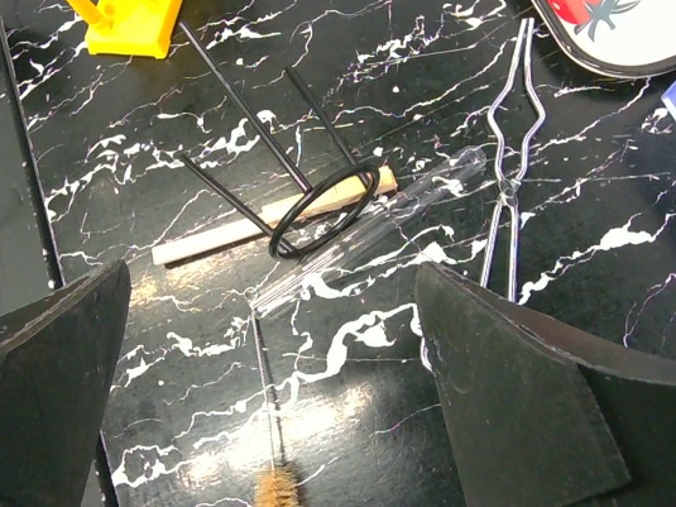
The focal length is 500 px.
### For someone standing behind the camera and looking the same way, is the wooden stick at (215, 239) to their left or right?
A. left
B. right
A

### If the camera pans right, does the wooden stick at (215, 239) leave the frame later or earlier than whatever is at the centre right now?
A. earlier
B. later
A

